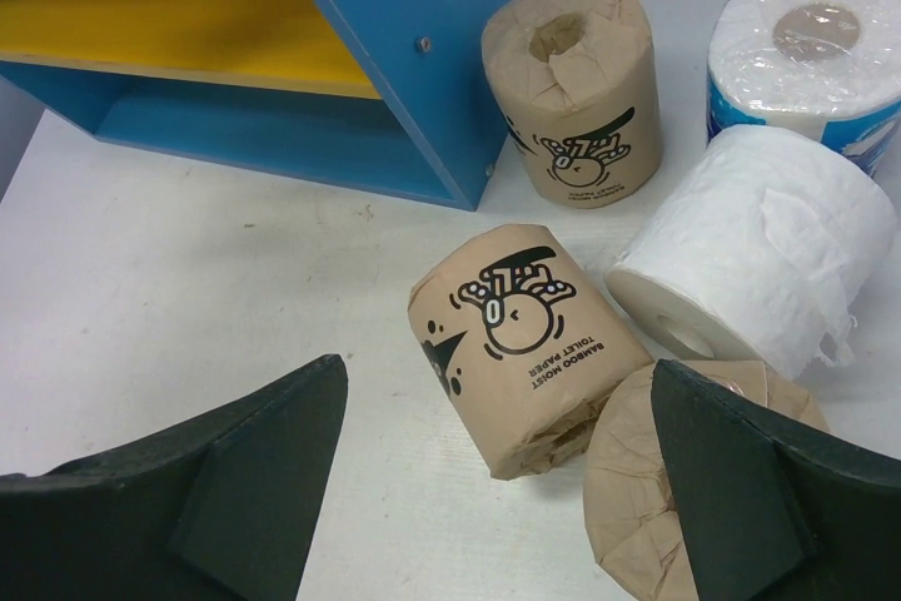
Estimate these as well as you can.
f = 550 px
How far does the TCP still need to travel forward to reach the level of the tan roll at 519,357? 2.7 in
Verify: TCP axis passes within 2 in of the tan roll at 519,357. no
